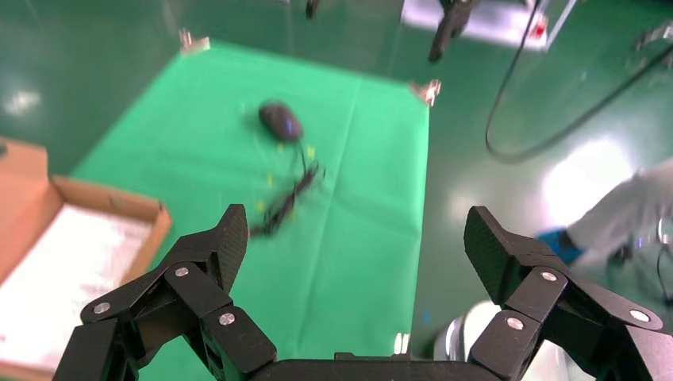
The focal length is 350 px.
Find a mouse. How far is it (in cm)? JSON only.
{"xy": [278, 119], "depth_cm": 62.3}
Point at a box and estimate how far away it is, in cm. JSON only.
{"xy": [85, 230], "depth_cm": 49.9}
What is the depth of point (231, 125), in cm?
64.9
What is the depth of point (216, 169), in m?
0.585
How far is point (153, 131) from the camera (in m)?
0.619
